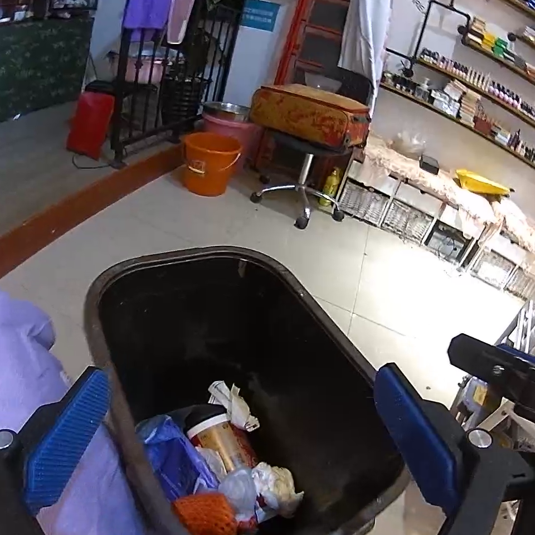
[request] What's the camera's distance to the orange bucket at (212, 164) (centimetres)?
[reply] 159.8
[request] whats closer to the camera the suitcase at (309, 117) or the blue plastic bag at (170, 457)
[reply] blue plastic bag
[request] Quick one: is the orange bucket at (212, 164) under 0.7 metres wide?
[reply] yep
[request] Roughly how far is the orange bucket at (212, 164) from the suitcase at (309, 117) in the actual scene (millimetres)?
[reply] 521
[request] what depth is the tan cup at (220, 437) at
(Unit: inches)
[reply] 16.6
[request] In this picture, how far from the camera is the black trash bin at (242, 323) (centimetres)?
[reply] 40.8
